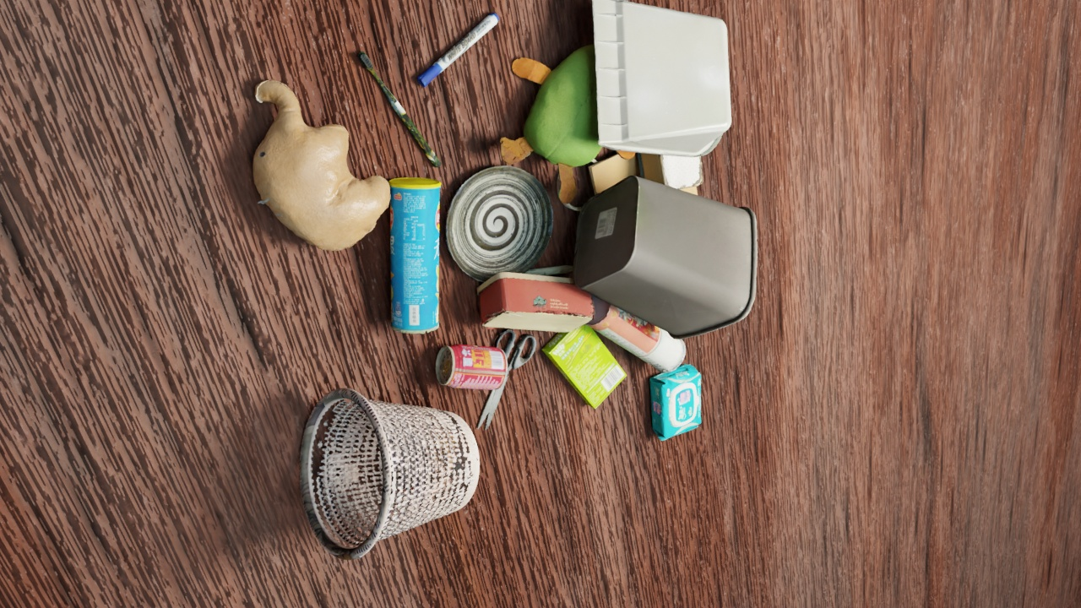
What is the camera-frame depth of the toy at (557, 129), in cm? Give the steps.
Opposite edges: (564, 59), (577, 211)
Real span parallel to the image plane ≈ 22.4 cm
Span in pixels = √((577 - 564)² + (211 - 59)²) = 153 px
Focal length ≈ 770 px
Distance from the camera = focal length × real span / span in pixels = 770 × 22.4 / 153 = 112.7 cm
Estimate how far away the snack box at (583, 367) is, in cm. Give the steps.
Opposite edges: (558, 333), (610, 393)
Real span parallel to the image plane ≈ 13.6 cm
Span in pixels = √((610 - 558)² + (393 - 333)²) = 79 px
Distance from the camera = focal length × real span / span in pixels = 770 × 13.6 / 79 = 132.6 cm
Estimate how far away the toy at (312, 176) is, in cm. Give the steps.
Opposite edges: (254, 96), (390, 195)
Real span parallel to the image plane ≈ 21.3 cm
Span in pixels = √((390 - 254)² + (195 - 96)²) = 168 px
Distance from the camera = focal length × real span / span in pixels = 770 × 21.3 / 168 = 97.6 cm
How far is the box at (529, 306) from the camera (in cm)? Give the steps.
Opposite edges: (478, 299), (593, 306)
Real span parallel to the image plane ≈ 17.7 cm
Span in pixels = √((593 - 478)² + (306 - 299)²) = 115 px
Distance from the camera = focal length × real span / span in pixels = 770 × 17.7 / 115 = 118.5 cm
